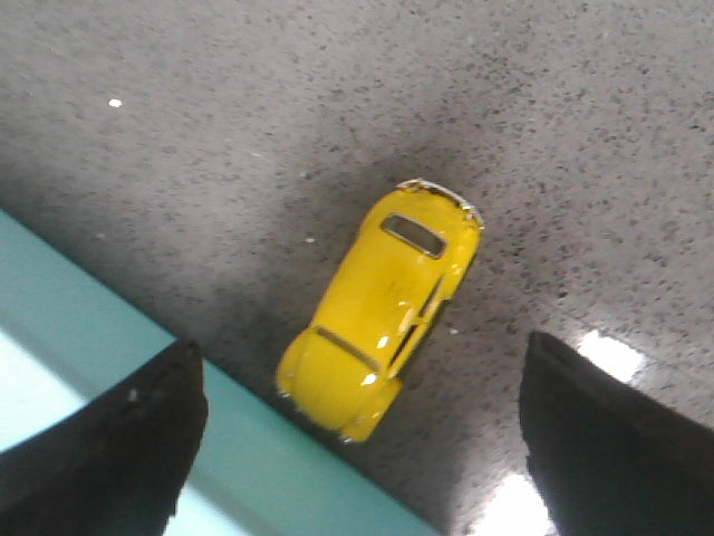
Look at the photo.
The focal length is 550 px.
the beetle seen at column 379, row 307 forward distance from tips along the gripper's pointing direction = 7.9 cm
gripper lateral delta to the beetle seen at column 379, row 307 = right 0.9 cm
